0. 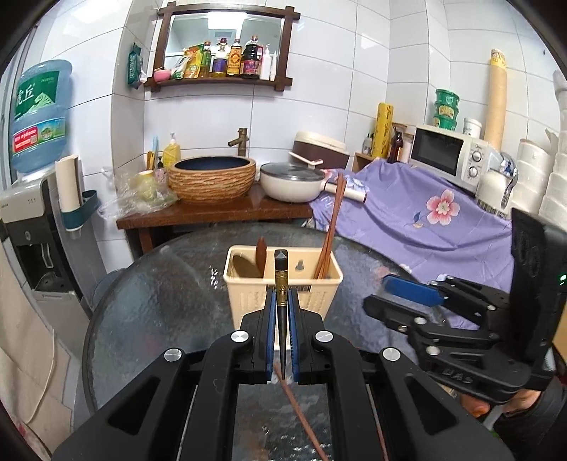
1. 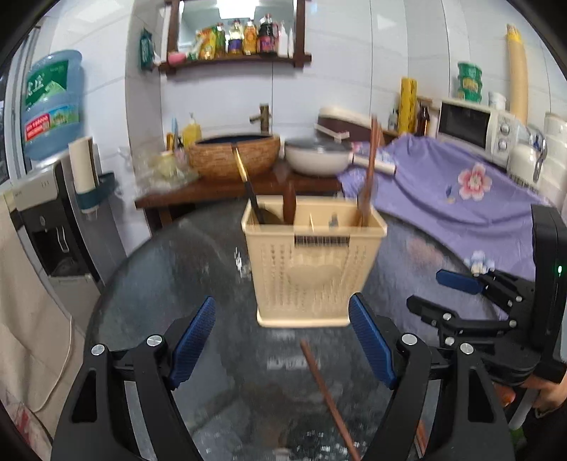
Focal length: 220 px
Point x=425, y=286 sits 13.3 in from the camera.
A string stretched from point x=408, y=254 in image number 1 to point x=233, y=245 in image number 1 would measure 15.0 in.
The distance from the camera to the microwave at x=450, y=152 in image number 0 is 28.9 in.
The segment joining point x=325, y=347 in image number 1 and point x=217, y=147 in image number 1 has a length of 26.7 in.
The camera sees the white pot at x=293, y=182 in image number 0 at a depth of 32.1 in.
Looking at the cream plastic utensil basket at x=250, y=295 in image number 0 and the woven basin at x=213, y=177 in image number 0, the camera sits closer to the cream plastic utensil basket.
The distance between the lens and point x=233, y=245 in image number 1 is 17.5 in.
